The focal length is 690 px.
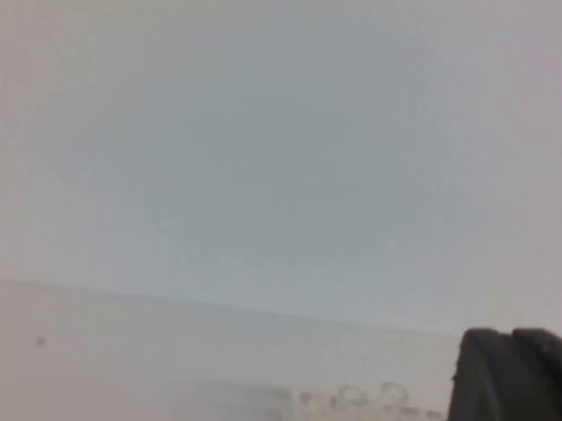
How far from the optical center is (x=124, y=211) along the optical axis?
2.088 ft

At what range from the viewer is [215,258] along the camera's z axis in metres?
0.668

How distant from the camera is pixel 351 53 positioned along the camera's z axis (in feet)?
1.910

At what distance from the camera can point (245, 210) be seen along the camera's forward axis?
0.645m

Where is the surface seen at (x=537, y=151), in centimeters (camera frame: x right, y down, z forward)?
(23.0, -5.3, 63.6)

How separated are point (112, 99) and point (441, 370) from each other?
0.408 m

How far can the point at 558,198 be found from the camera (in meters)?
0.659

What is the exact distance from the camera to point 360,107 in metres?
0.605

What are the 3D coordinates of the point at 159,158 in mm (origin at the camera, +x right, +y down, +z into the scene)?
(-109, -47, 612)

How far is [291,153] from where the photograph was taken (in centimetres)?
62.1

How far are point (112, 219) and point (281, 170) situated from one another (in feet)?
0.540

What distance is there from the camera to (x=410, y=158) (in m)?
0.632

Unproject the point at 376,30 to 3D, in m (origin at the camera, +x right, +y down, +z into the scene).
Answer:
(0.078, -0.149, 0.575)

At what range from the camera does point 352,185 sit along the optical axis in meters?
0.641

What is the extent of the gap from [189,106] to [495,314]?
14.98 inches

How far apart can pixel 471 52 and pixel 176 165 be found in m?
0.271

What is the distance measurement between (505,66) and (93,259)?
0.413 meters

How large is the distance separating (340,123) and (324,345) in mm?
229
